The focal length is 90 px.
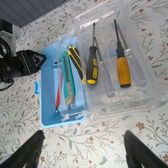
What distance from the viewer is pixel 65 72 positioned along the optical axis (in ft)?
0.92

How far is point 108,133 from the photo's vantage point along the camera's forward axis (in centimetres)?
27.8

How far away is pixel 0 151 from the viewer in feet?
1.39

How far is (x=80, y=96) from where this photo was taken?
33.4 centimetres

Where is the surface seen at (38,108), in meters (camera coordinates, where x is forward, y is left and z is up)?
(0.397, 0.190, -0.097)

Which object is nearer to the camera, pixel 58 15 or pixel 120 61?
pixel 120 61

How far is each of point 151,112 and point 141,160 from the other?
228mm

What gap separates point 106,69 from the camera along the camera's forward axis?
20.0 cm

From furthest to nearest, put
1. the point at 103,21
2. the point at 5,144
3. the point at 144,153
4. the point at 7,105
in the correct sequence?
the point at 7,105, the point at 5,144, the point at 103,21, the point at 144,153

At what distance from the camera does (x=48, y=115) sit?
0.33 metres

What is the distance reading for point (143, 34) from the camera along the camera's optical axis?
0.987 feet

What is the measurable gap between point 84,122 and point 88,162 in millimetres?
103

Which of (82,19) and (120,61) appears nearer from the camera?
(120,61)

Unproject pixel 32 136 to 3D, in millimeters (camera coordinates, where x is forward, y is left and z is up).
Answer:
(83, 45, -43)

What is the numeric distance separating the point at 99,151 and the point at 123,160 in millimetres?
63

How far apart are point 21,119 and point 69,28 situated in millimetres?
442

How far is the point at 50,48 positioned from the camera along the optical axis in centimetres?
36.3
